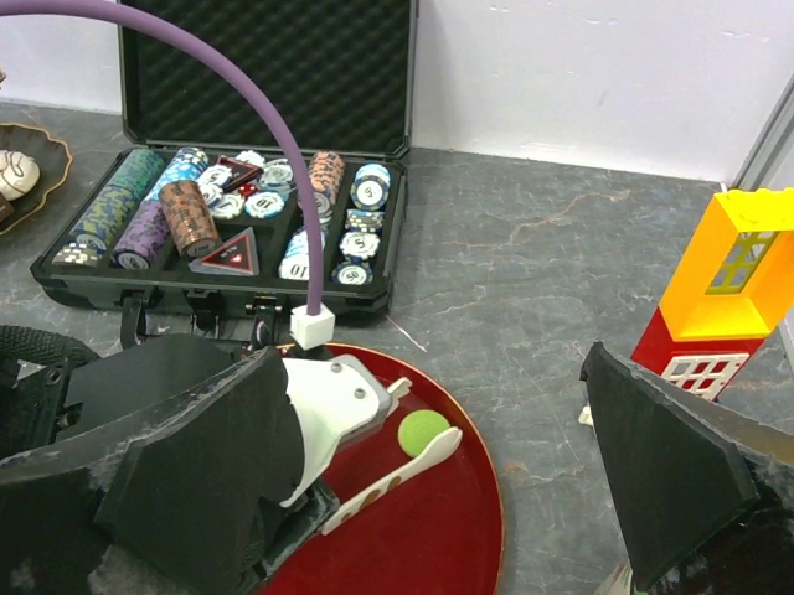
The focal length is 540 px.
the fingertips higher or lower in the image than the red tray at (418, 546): Higher.
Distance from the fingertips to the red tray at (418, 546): 0.291 metres.
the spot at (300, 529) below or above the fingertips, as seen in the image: Below.
